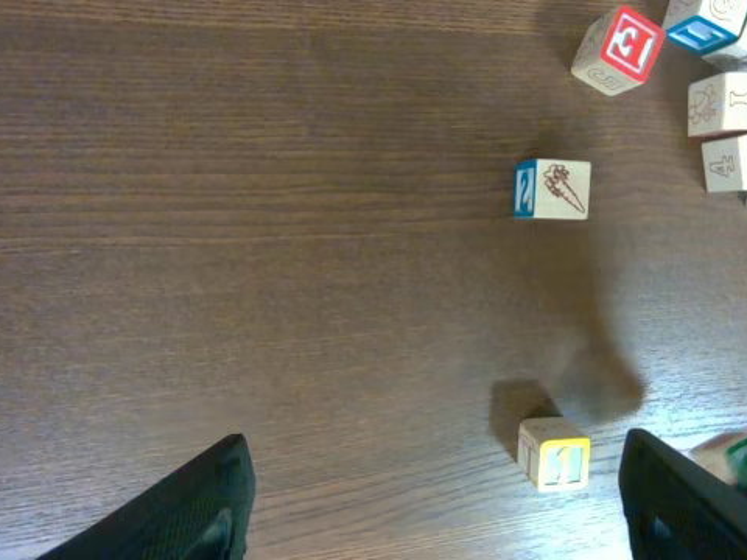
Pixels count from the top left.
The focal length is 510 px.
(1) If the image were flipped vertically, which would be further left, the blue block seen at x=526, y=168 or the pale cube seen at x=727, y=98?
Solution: the blue block
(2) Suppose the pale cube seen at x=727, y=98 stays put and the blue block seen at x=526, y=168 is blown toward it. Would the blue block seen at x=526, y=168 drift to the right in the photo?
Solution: yes
